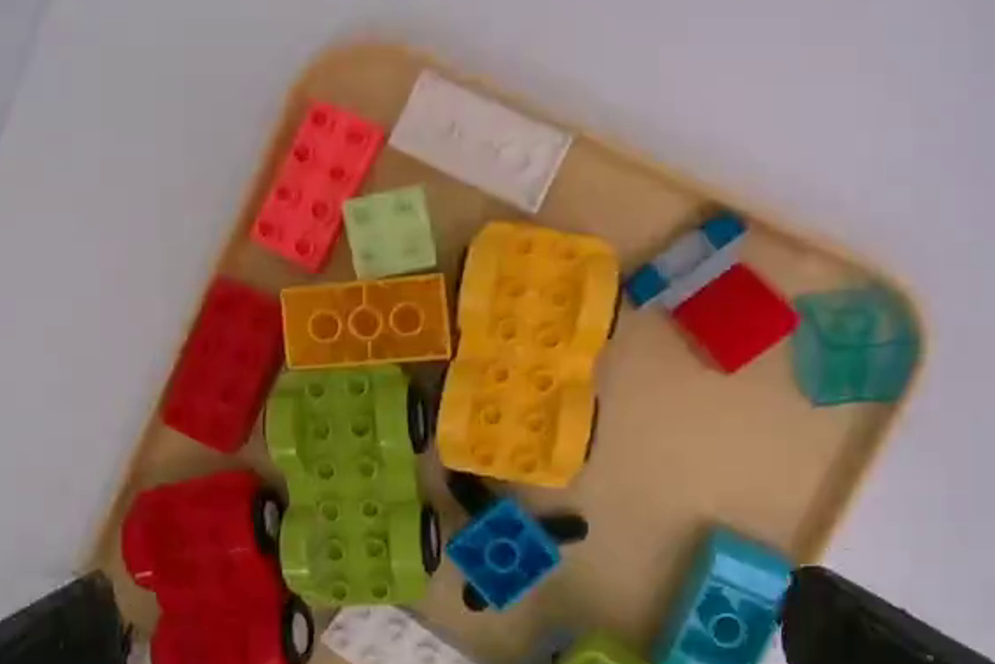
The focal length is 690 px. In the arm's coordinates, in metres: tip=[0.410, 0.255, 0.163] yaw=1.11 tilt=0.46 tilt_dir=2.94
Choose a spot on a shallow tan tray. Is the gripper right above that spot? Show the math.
Shallow tan tray: pixel (715, 445)
Spot straight below the gripper: (508, 444)
Gap right in the image ≈ 0.082 m
Gap up in the image ≈ -0.003 m
Image right, in the arm's axes = (cos(yaw), sin(yaw)) = (cos(1.11), sin(1.11)) = (0.445, 0.896)
Image up, in the arm's axes = (-sin(yaw), cos(yaw)) = (-0.896, 0.445)
Move = gap right × image right + gap up × image up = 0.082 × (0.445, 0.896) + (-0.003) × (-0.896, 0.445) = (0.039, 0.072) m
New position = tip + move = (0.410, 0.255) + (0.039, 0.072) = (0.449, 0.327) m
Length of the move = √(0.039² + 0.072²) = 0.082 m
Lined up (within 0.02 m)? 0.082 ≥ 0.02, so no
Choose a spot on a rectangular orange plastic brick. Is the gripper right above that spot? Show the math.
Rectangular orange plastic brick: pixel (368, 321)
Spot straight below the gripper: (508, 444)
Gap right in the image ≈ -0.054 m
Gap up in the image ≈ 0.047 m
Image right, in the arm's axes = (cos(yaw), sin(yaw)) = (cos(1.11), sin(1.11)) = (0.445, 0.896)
Image up, in the arm's axes = (-sin(yaw), cos(yaw)) = (-0.896, 0.445)
Move = gap right × image right + gap up × image up = -0.054 × (0.445, 0.896) + 0.047 × (-0.896, 0.445) = (-0.066, -0.027) m
New position = tip + move = (0.410, 0.255) + (-0.066, -0.027) = (0.344, 0.228) m
Length of the move = √((-0.066)² + (-0.027)²) = 0.071 m
Lined up (within 0.02 m)? 0.071 ≥ 0.02, so no
